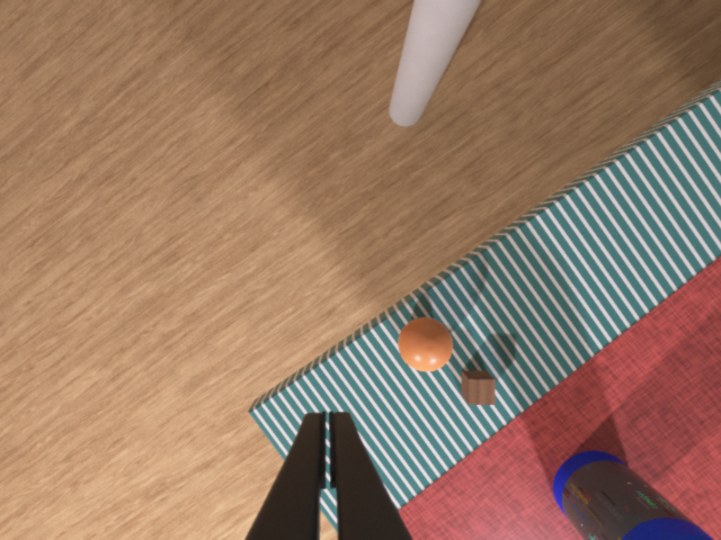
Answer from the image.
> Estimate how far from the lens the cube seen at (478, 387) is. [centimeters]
~32.4 cm
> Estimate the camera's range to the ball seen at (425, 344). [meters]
~0.299 m
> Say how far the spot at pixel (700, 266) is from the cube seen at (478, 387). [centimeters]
~20.4 cm
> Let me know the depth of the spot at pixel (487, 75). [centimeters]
~105.5 cm
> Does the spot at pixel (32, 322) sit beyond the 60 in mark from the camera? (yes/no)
no
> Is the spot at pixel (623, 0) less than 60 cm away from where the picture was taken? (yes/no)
no
